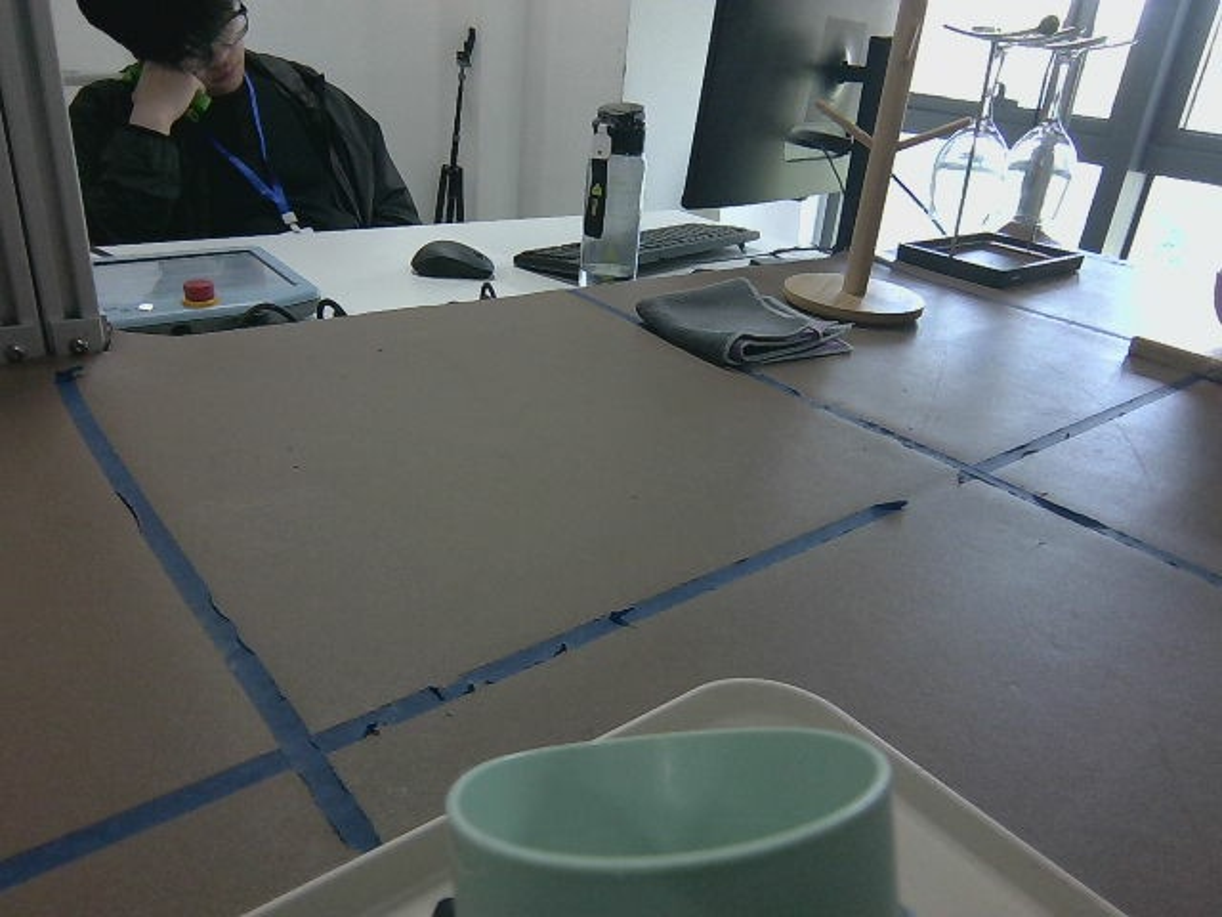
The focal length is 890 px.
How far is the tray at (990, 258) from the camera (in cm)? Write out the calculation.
Physical size: about 19.0 cm
Edges: (907, 242), (1068, 275)
Apparent size = sqrt((1068 - 907)^2 + (275 - 242)^2) = 164 px
Distance from the camera = focal length * physical size / apparent size = 890 * 19.0 / 164 = 103.1 cm
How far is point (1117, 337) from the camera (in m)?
0.81
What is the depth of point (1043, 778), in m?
0.29
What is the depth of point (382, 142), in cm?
170.2
